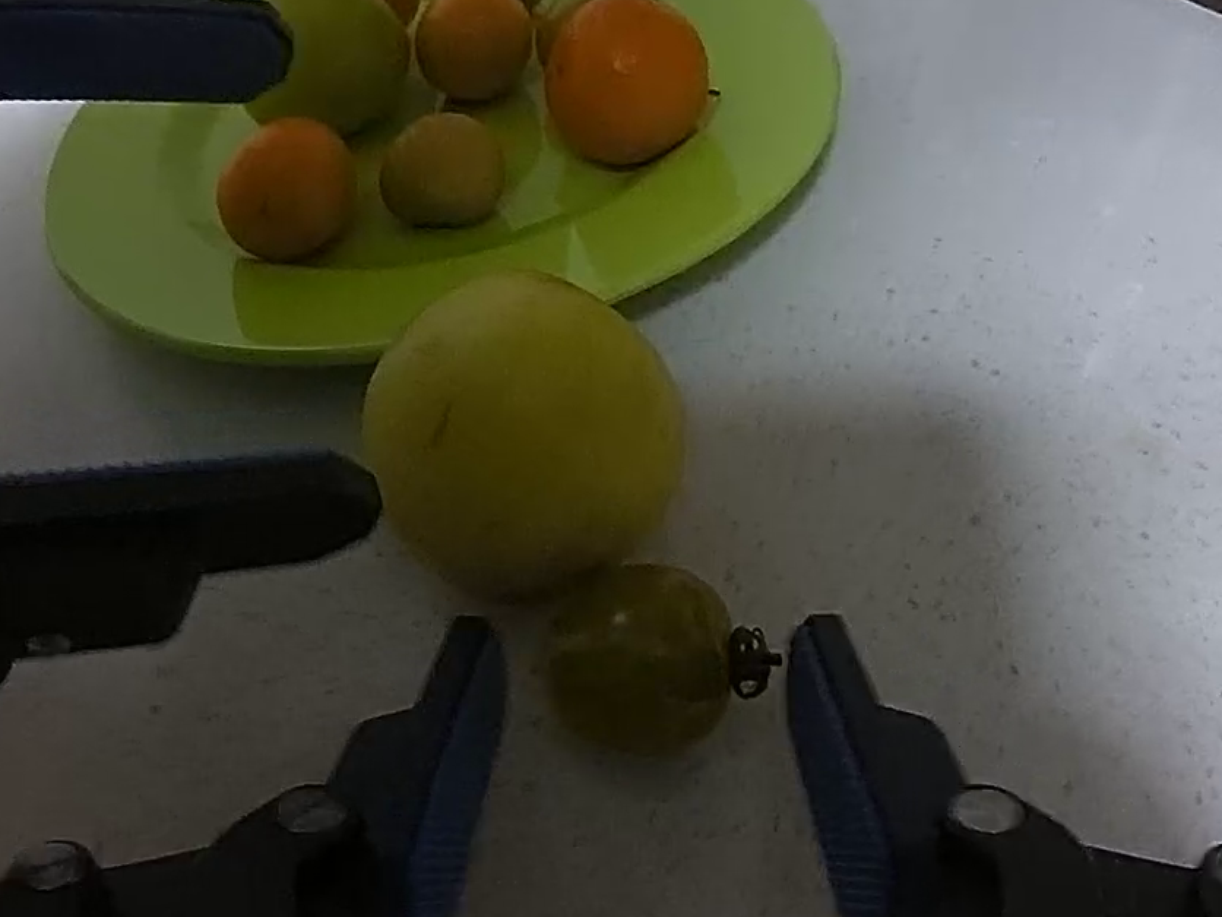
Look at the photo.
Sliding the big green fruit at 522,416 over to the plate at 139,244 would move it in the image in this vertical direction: up.
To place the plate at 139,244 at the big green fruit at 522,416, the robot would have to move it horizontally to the right in the image.
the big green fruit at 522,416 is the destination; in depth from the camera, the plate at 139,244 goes closer
